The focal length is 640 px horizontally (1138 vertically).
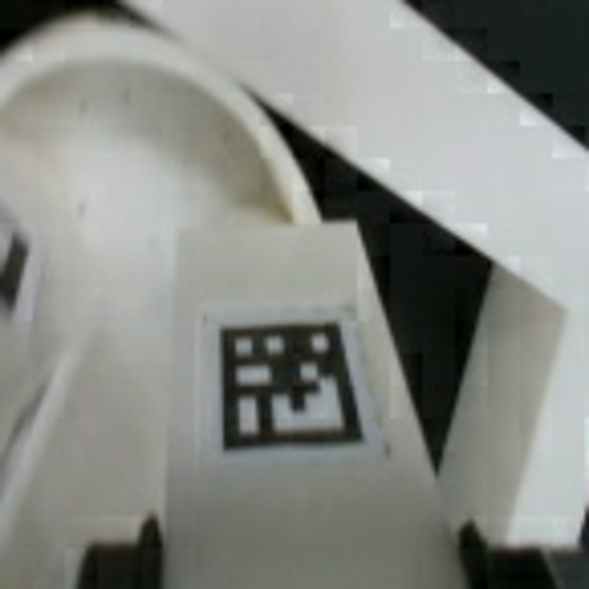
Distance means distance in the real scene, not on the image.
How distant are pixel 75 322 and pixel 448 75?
3.37 inches

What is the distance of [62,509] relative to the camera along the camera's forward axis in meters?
0.155

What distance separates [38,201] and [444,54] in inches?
3.43

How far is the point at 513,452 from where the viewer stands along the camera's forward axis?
0.161m

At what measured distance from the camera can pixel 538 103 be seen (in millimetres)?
176

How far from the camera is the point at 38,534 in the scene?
0.155m

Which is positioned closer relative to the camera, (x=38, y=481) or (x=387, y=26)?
(x=387, y=26)

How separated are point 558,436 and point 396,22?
0.072m

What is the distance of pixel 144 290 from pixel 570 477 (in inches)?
4.21

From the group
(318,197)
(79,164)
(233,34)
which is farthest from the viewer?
(318,197)

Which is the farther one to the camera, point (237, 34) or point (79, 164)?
point (79, 164)

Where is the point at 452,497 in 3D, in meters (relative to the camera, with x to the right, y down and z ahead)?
(0.043, 0.031, 0.178)

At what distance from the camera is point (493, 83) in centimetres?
13.8

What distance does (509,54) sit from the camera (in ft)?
0.561

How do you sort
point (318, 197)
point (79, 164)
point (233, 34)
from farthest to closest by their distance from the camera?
1. point (318, 197)
2. point (79, 164)
3. point (233, 34)

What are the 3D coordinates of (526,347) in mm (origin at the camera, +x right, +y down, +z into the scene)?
(58, 7, 164)

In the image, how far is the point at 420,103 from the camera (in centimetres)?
13.4

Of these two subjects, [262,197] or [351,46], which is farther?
[262,197]

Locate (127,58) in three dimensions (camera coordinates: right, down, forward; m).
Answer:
(-0.033, -0.026, 0.124)

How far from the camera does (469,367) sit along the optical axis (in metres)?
0.182

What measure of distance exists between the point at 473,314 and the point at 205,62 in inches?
3.72

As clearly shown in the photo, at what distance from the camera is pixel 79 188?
143 millimetres

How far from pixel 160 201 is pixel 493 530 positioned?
3.66 inches
